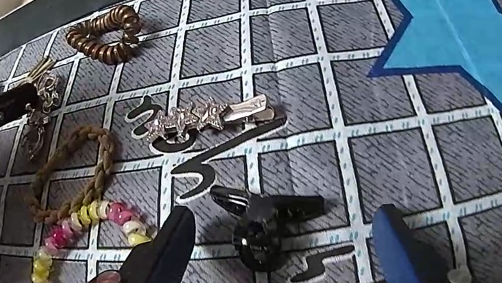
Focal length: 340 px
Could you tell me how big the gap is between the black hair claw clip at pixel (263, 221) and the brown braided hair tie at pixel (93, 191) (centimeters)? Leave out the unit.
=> 5.5
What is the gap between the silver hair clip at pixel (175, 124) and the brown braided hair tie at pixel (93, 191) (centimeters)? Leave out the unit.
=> 1.1
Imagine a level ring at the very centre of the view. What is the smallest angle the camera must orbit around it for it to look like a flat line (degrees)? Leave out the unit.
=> 60
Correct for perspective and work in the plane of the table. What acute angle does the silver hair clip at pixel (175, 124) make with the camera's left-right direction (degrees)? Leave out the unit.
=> 6
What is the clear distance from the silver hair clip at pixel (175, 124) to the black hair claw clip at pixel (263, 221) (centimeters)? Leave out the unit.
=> 2.6
